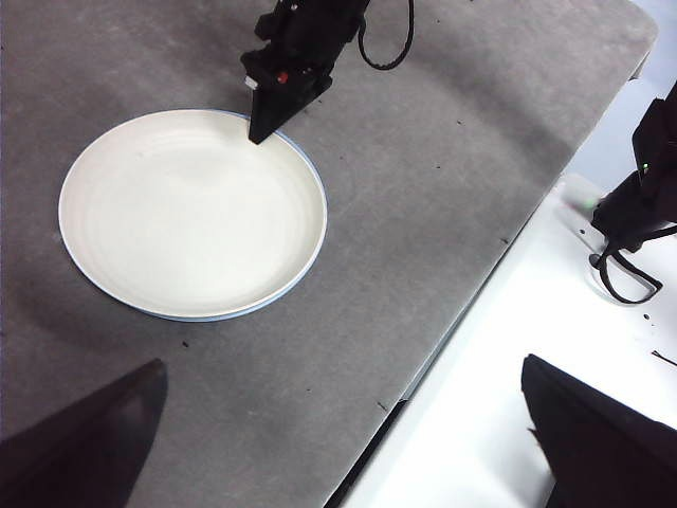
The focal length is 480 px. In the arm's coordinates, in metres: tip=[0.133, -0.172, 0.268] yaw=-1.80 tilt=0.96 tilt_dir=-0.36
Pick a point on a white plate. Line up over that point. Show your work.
White plate: pixel (190, 228)
Going straight down, the gripper lands at: (282, 500)
Error right in the image ~ -0.092 m
Error up in the image ~ 0.202 m
Image right, in the arm's axes = (cos(yaw), sin(yaw)) = (cos(-1.80), sin(-1.80)) = (-0.227, -0.974)
Image up, in the arm's axes = (-sin(yaw), cos(yaw)) = (0.974, -0.227)
Move = error right * image right + error up * image up = -0.092 * (-0.227, -0.974) + 0.202 * (0.974, -0.227) = (0.218, 0.044) m
New position = tip + move = (0.133, -0.172) + (0.218, 0.044) = (0.351, -0.128) m
Length of the move = sqrt(0.218**2 + 0.044**2) = 0.222 m
Lined up before the move (within 0.02 m)? 0.222 >= 0.02, so no
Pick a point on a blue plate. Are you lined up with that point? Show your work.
Blue plate: pixel (227, 314)
Going straight down, the gripper lands at: (282, 500)
Error right in the image ~ -0.052 m
Error up in the image ~ 0.125 m
Image right, in the arm's axes = (cos(yaw), sin(yaw)) = (cos(-1.80), sin(-1.80)) = (-0.227, -0.974)
Image up, in the arm's axes = (-sin(yaw), cos(yaw)) = (0.974, -0.227)
Move = error right * image right + error up * image up = -0.052 * (-0.227, -0.974) + 0.125 * (0.974, -0.227) = (0.134, 0.022) m
New position = tip + move = (0.133, -0.172) + (0.134, 0.022) = (0.267, -0.150) m
Length of the move = sqrt(0.134**2 + 0.022**2) = 0.136 m
Lined up (within 0.02 m)? 0.136 >= 0.02, so no
